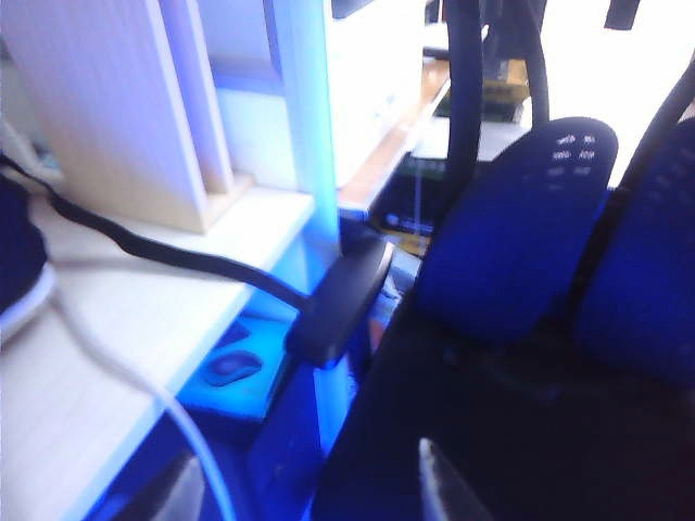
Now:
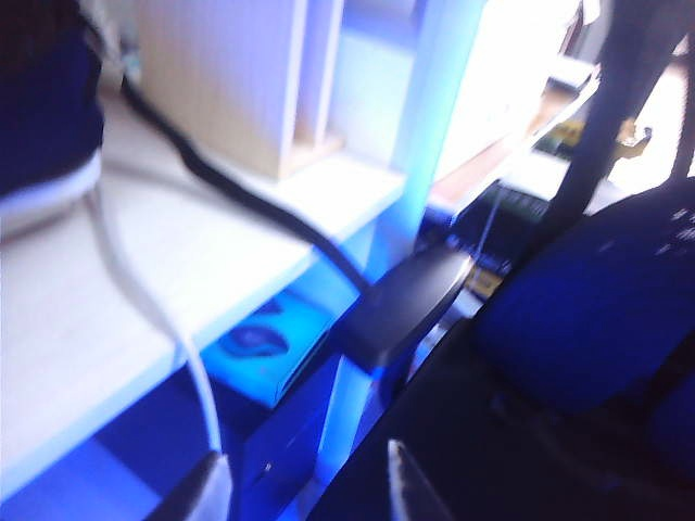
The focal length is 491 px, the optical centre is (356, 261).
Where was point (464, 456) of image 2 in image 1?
[431, 406]
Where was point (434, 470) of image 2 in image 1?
[409, 425]
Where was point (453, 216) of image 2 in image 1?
[365, 212]
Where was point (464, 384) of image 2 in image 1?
[419, 347]
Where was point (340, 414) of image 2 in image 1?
[330, 403]
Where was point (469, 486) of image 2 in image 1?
[440, 429]
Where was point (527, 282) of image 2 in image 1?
[442, 249]
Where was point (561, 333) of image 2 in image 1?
[482, 282]
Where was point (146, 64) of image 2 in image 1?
[62, 164]
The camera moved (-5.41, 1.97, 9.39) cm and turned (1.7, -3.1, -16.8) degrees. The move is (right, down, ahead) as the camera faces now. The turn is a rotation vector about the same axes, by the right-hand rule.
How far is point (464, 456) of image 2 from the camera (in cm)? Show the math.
Match in image 1: (431, 406)
Lens distortion: small
Corrected for the turn = (431, 406) rotated by (-1.7, 3.1, 16.8) degrees = (411, 443)
Disparity in x = 411 - 464 = -53 px
Pixels from centre = 411 - 356 = 55 px
Depth = (focal length * move right - pixels from centre * move ahead) / disparity = (491 * (-5.41) - 55 * 9.39) / (-53) = (-2656.31 - 516.45) / (-53) = -3172.76 / (-53) = 59.9 cm
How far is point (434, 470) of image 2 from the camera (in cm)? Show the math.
Match in image 1: (409, 425)
Lens distortion: small
Corrected for the turn = (409, 425) rotated by (-1.7, 3.1, 16.8) degrees = (384, 454)
Disparity in x = 384 - 434 = -50 px
Pixels from centre = 384 - 356 = 28 px
Depth = (focal length * move right - pixels from centre * move ahead) / disparity = (491 * (-5.41) - 28 * 9.39) / (-50) = (-2656.31 - 262.92) / (-50) = -2919.23 / (-50) = 58.4 cm
